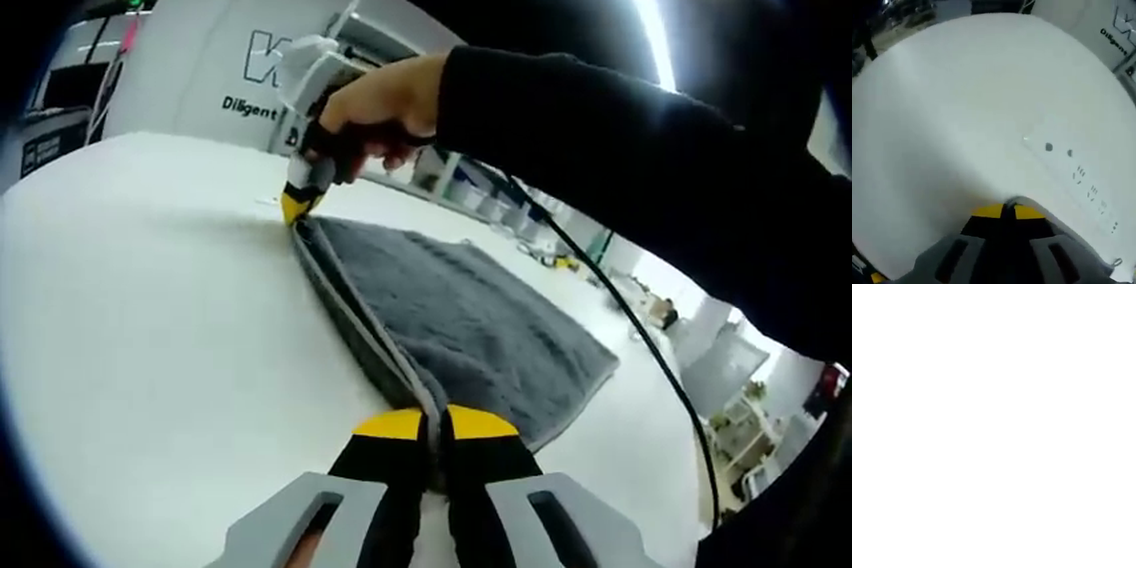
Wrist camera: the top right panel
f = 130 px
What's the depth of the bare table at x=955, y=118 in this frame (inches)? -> 5.6 in
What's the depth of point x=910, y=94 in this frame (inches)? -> 5.8 in
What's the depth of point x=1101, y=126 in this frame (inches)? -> 6.9 in
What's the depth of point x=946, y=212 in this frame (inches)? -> 4.3 in
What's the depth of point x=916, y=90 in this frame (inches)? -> 5.9 in
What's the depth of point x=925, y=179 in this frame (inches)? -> 4.6 in
